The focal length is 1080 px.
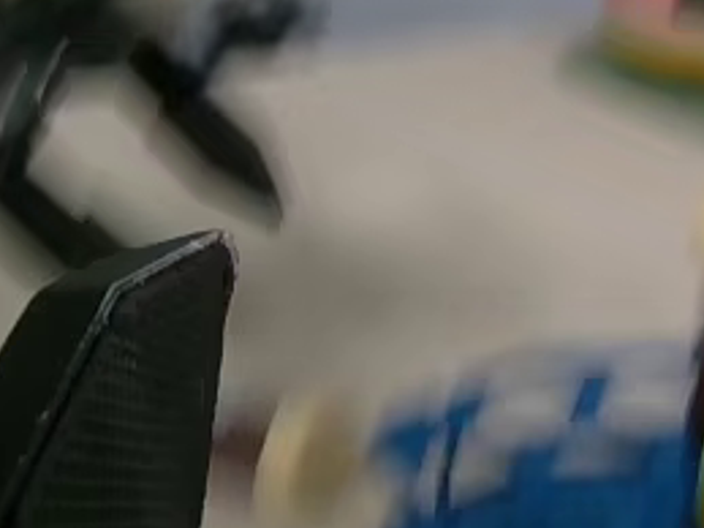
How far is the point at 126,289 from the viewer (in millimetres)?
84

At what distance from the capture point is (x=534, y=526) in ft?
0.856

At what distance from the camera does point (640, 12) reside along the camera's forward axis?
2.369 ft

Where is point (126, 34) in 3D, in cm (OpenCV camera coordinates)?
(-5.8, -6.1, 29.1)

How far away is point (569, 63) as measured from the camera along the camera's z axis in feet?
2.420

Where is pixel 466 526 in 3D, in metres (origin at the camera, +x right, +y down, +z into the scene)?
(0.029, 0.065, 0.264)

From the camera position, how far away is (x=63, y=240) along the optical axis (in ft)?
0.900

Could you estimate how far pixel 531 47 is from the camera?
2.541 feet

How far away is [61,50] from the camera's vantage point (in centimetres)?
27.6

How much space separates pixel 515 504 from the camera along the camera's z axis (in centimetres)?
26.9

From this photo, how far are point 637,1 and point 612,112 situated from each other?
0.486ft

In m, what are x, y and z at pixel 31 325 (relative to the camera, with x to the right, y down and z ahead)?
(-0.022, 0.004, 0.079)

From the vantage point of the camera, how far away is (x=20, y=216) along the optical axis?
27.1 centimetres
